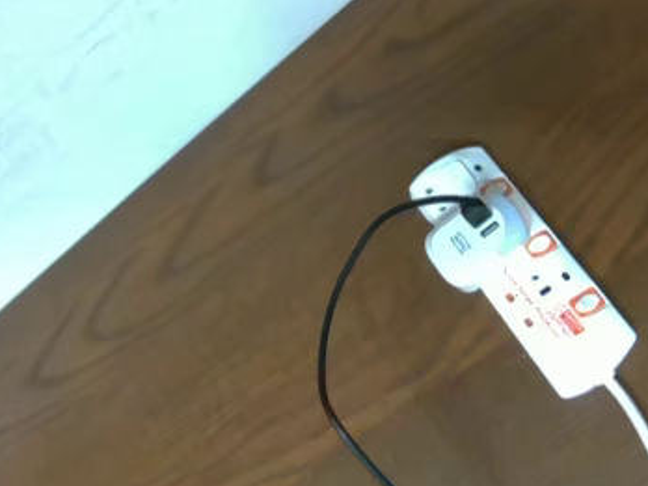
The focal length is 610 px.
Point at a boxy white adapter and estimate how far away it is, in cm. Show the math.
Position in the image: (498, 252)
Edge pixels: (529, 353), (600, 290)
Span in the image = √((600 − 529)² + (353 − 290)²) = 95 px
True span ≈ 6.5 cm
Depth = focal length × true span / span in the image = 610 × 6.5 / 95 = 41.7 cm
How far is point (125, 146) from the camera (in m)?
0.59
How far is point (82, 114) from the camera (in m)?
0.54
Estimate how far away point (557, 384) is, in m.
0.41
